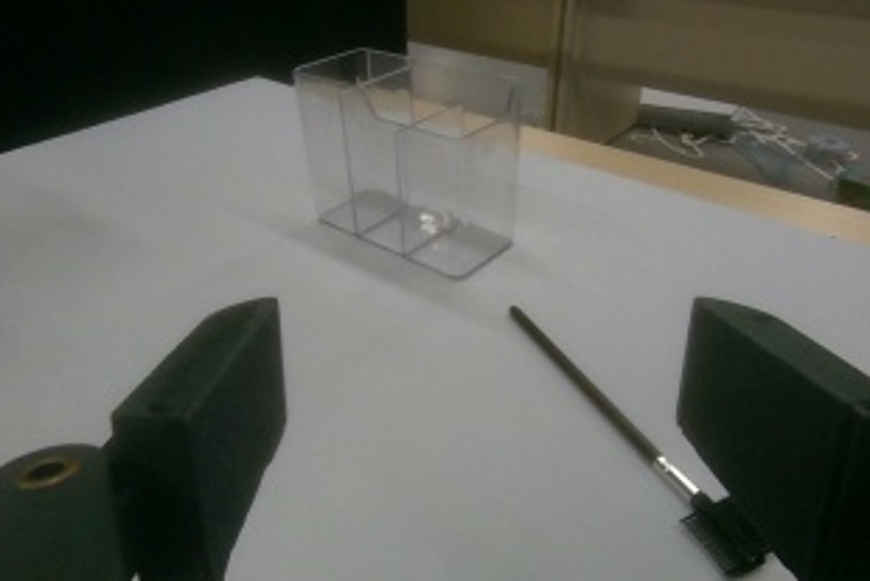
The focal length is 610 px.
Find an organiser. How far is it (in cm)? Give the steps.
Pixel: (436, 105)
Edges: (406, 57), (406, 256)
Size in the image = 256 - 57 = 199 px
Actual size ~ 12.4 cm
Depth = focal length * actual size / size in the image = 610 * 12.4 / 199 = 38.0 cm
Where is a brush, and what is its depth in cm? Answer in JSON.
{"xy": [717, 526], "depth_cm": 21.6}
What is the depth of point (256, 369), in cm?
7.3
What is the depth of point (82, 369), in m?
0.30
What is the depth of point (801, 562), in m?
0.07
